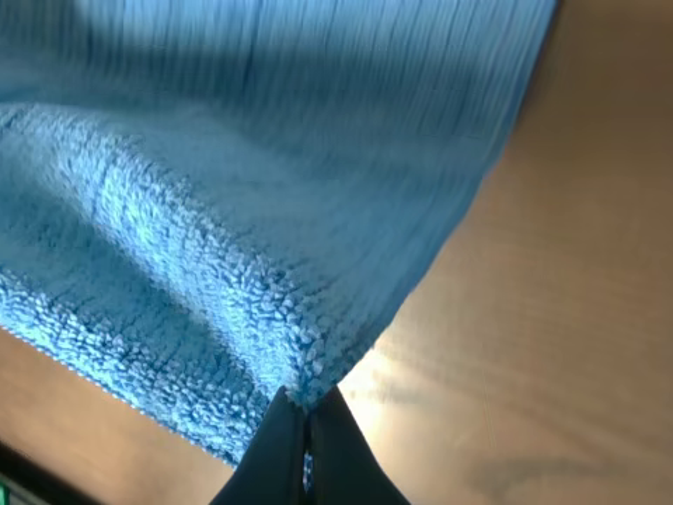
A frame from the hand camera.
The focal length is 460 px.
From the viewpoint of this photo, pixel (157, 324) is 13.4 cm away.
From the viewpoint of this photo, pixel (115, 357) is 13.0 cm away.
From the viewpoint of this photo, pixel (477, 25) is 18.6 cm away.
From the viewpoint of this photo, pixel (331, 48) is 20.3 cm away.
